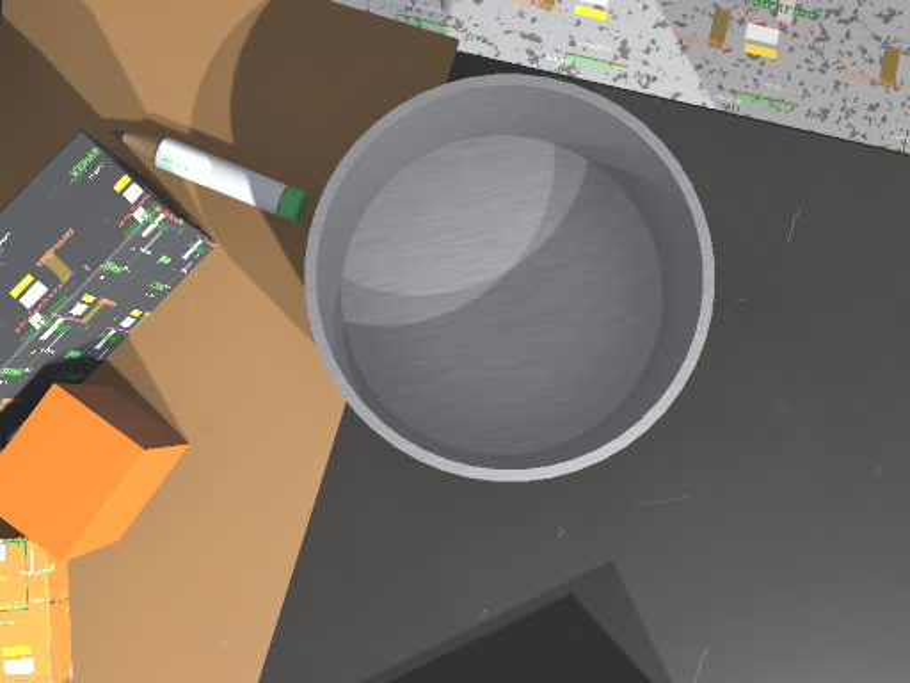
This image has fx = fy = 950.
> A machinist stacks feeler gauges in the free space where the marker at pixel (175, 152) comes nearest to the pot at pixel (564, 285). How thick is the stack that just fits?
0.8 inches
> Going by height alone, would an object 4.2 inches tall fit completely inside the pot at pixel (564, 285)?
no
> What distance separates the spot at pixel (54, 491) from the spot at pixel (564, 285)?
8.8 inches
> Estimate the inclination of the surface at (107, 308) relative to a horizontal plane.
90°
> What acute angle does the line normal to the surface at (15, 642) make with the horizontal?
90°
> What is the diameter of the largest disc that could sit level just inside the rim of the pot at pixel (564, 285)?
5.8 inches
